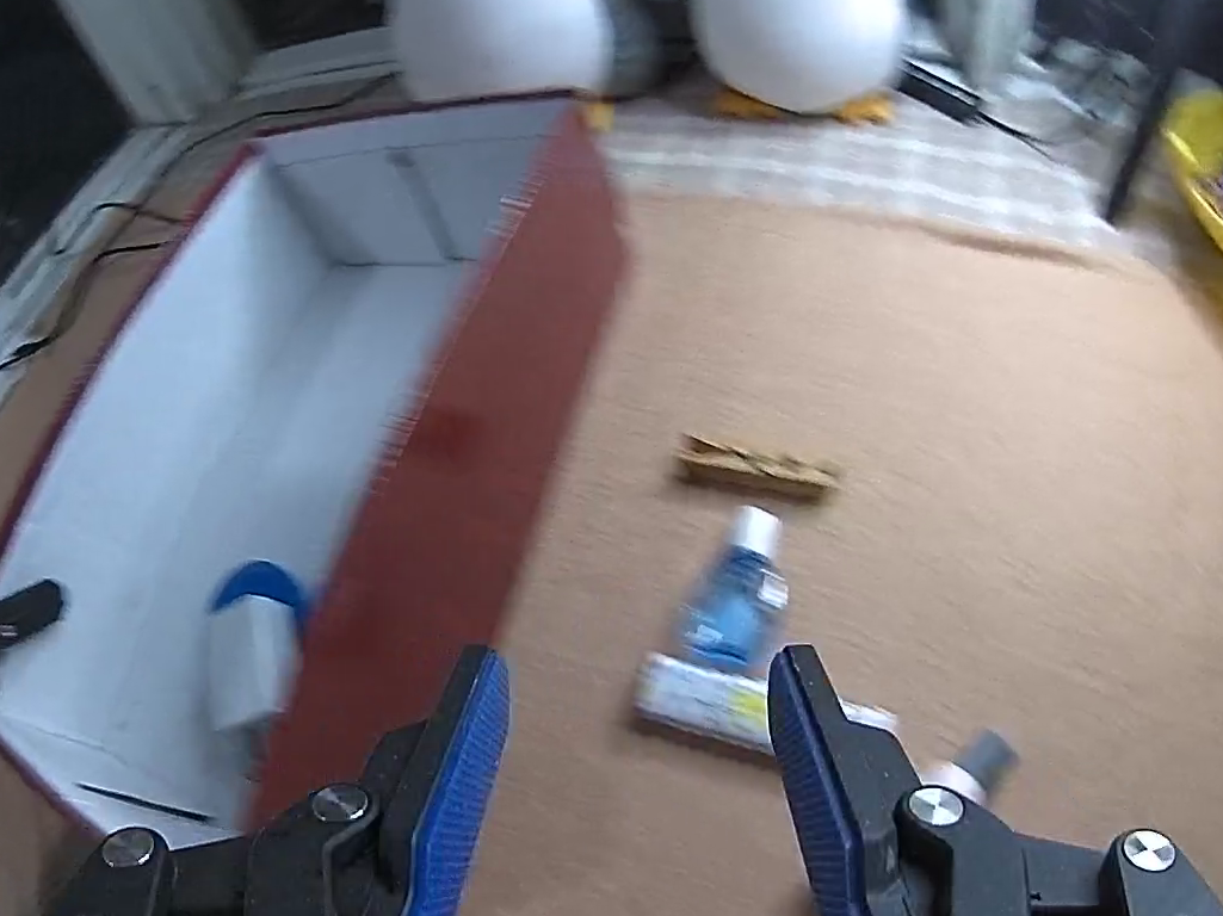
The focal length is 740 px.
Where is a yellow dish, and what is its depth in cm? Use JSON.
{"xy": [1212, 127], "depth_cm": 28.6}
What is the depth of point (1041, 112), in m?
0.369
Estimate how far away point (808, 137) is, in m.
0.385
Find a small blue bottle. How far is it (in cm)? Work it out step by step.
Location: (728, 623)
Edges: (716, 668), (763, 510)
Size in pixels = sqrt((763 - 716)^2 + (668 - 510)^2) = 165 px
Actual size ≈ 5.8 cm
Depth = focal length * actual size / size in pixels = 740 * 5.8 / 165 = 26.0 cm
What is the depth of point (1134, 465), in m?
0.249
